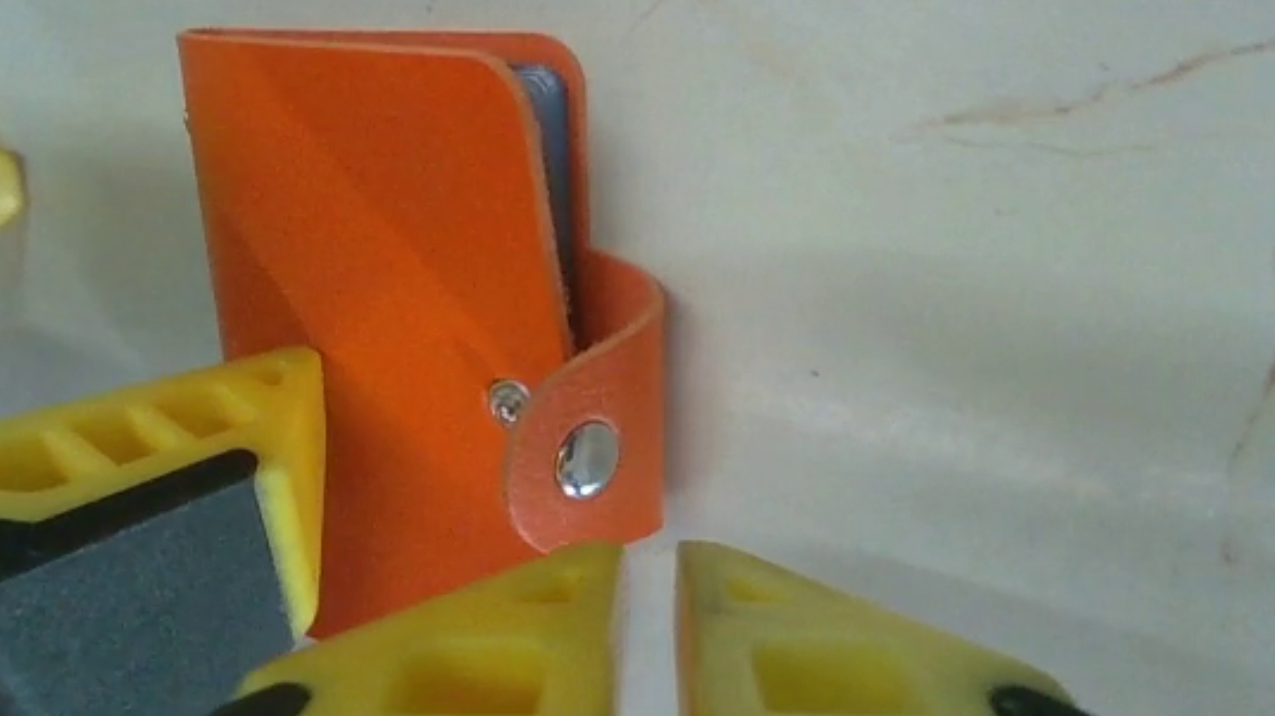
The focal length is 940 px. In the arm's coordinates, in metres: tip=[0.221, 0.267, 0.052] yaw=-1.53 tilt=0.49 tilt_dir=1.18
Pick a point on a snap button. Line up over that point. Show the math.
Snap button: at (586, 460)
Spot straight below the gripper: (781, 427)
Offset right in the image ≈ -0.019 m
Offset up in the image ≈ 0.001 m
Image right, in the arm's axes = (cos(yaw), sin(yaw)) = (cos(-1.53), sin(-1.53)) = (0.041, -0.999)
Image up, in the arm's axes = (-sin(yaw), cos(yaw)) = (0.999, 0.041)
Move = offset right × image right + offset up × image up = -0.019 × (0.041, -0.999) + 0.001 × (0.999, 0.041) = (0.000, 0.019) m
Target = tip + move = (0.221, 0.267) + (0.000, 0.019) = (0.221, 0.286) m
Length of the move = √(0.000² + 0.019²) = 0.019 m
Lined up already (within 0.02 m)? 0.019 < 0.02, so yes
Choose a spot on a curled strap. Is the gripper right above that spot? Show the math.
Curled strap: at (624, 358)
Spot straight below the gripper: (781, 427)
Offset right in the image ≈ -0.016 m
Offset up in the image ≈ 0.014 m
Image right, in the arm's axes = (cos(yaw), sin(yaw)) = (cos(-1.53), sin(-1.53)) = (0.041, -0.999)
Image up, in the arm's axes = (-sin(yaw), cos(yaw)) = (0.999, 0.041)
Move = offset right × image right + offset up × image up = -0.016 × (0.041, -0.999) + 0.014 × (0.999, 0.041) = (0.013, 0.017) m
Target = tip + move = (0.221, 0.267) + (0.013, 0.017) = (0.234, 0.284) m
Length of the move = √(0.013² + 0.017²) = 0.021 m
Lined up (within 0.02 m)? 0.021 ≥ 0.02, so no
